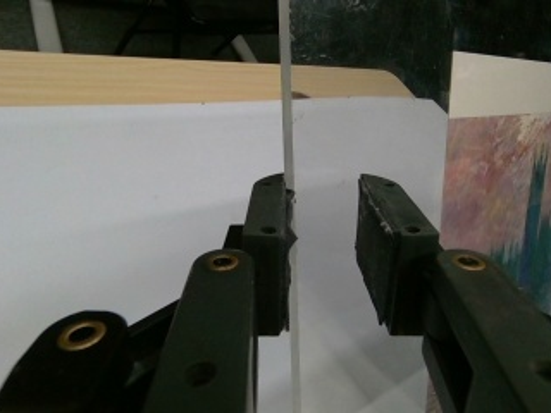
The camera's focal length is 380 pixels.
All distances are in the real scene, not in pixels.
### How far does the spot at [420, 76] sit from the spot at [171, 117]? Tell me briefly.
Somewhere around 11.0 inches.

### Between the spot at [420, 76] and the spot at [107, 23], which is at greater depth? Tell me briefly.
I'd go with the spot at [107, 23].

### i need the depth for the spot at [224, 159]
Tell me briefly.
About 14.0 inches.

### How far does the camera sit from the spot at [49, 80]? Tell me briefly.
13.9 inches.

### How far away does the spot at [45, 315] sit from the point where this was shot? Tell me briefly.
It's roughly 9.0 inches from the lens.

